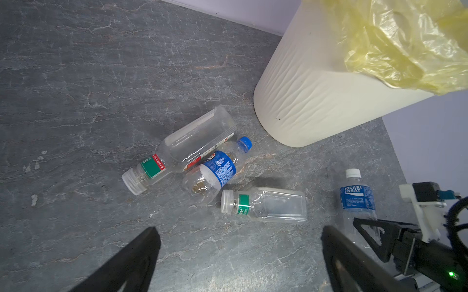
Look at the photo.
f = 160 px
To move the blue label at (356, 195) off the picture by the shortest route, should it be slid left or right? Right.
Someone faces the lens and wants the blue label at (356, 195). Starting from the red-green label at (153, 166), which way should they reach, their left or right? Left.
